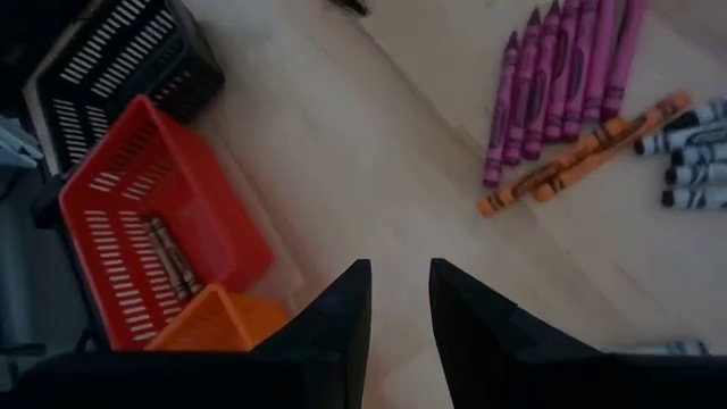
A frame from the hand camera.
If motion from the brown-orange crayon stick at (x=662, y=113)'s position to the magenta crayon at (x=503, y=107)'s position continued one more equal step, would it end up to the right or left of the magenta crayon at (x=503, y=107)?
Left.
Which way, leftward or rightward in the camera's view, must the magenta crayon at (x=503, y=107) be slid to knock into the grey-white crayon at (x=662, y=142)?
Rightward.
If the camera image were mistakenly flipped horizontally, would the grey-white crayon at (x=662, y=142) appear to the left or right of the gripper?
Left.
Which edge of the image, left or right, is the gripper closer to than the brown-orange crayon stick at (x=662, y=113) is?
Left.
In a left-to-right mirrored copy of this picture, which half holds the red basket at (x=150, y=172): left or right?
Right.
